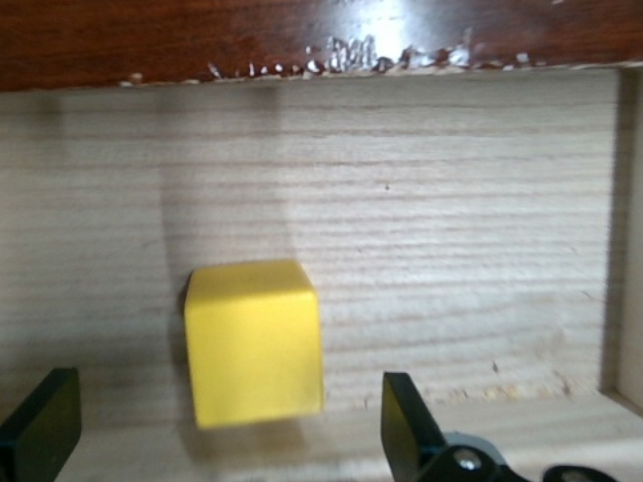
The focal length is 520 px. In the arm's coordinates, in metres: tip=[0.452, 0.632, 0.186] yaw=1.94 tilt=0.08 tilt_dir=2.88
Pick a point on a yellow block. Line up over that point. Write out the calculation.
Yellow block: at (249, 313)
Spot straight below the gripper: (235, 357)
Error right in the picture: about 0.005 m
Error up in the picture: about 0.016 m
Picture right, in the arm's axes = (cos(yaw), sin(yaw)) = (cos(1.94), sin(1.94)) = (-0.361, 0.933)
Picture up, in the arm's axes = (-sin(yaw), cos(yaw)) = (-0.933, -0.361)
Move = error right * picture right + error up * picture up = 0.005 * (-0.361, 0.933) + 0.016 * (-0.933, -0.361) = (-0.017, -0.001) m
New position = tip + move = (0.452, 0.632) + (-0.017, -0.001) = (0.435, 0.631) m
Distance to move = sqrt((-0.017)^2 + (-0.001)^2) = 0.017 m
Lined up before the move (within 0.02 m)? 0.017 < 0.02, so yes
